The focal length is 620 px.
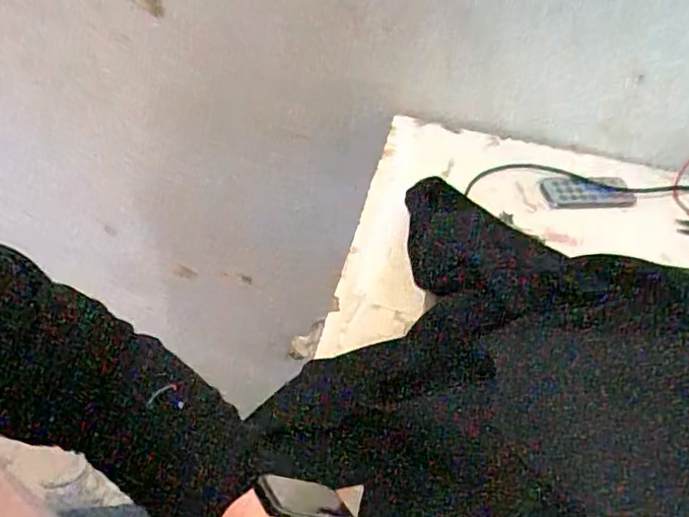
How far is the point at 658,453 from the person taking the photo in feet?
1.150

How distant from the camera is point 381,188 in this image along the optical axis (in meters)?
0.556

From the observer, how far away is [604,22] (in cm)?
49.2

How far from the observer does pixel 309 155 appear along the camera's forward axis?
0.700 m

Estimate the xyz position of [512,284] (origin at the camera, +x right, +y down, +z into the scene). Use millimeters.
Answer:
(112, 19, 414)

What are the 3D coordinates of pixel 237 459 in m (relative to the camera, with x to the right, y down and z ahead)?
(-0.057, 0.108, 0.321)

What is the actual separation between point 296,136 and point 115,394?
0.444 m

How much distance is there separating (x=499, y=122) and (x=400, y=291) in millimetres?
271

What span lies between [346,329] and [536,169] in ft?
0.859

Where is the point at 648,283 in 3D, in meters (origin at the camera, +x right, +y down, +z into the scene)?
(0.178, 0.016, 0.367)

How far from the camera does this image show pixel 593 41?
515mm

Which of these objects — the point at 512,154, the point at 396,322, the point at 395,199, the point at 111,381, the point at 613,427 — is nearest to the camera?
the point at 111,381

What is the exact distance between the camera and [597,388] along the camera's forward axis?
0.361 m

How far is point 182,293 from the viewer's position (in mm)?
496

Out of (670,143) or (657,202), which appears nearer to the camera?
(657,202)

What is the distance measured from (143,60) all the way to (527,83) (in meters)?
0.346

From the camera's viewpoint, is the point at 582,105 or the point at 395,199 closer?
the point at 395,199

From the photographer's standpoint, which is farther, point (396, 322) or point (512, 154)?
point (512, 154)

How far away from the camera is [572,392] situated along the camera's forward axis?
36.5cm

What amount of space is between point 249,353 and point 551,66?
357 millimetres

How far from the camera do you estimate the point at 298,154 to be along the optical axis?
698 mm

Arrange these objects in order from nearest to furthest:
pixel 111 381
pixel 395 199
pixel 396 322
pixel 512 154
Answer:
pixel 111 381
pixel 396 322
pixel 395 199
pixel 512 154
